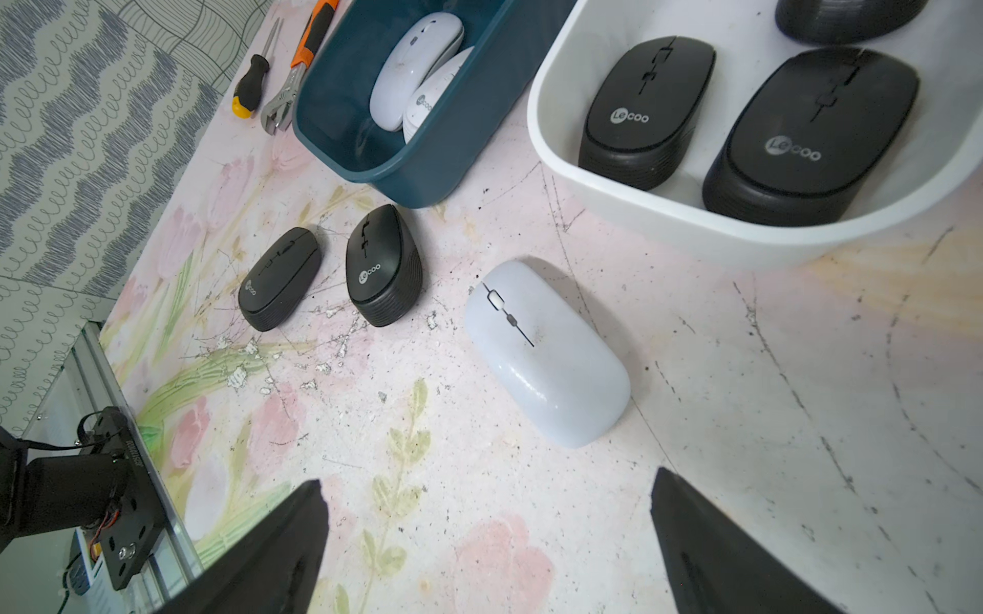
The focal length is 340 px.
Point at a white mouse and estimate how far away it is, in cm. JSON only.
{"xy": [554, 365], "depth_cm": 18.2}
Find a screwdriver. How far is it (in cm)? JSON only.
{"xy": [247, 94], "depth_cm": 44.6}
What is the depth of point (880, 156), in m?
0.143
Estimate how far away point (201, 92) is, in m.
0.544
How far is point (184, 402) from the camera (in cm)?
36.5
